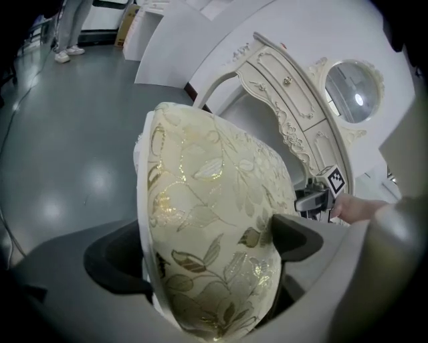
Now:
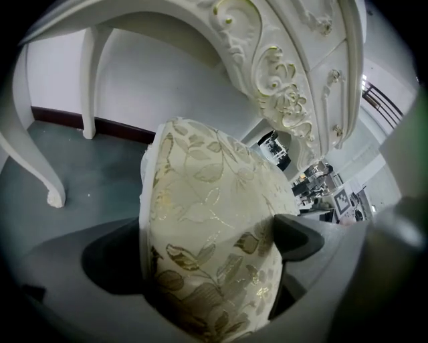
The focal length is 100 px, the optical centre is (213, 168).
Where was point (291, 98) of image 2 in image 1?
moved
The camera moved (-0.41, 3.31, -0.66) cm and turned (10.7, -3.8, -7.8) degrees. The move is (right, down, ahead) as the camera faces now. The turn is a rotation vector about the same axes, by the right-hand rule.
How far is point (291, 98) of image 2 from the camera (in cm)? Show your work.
In image 1: it moved, so can't triangulate
Depth ~ 11.8 cm
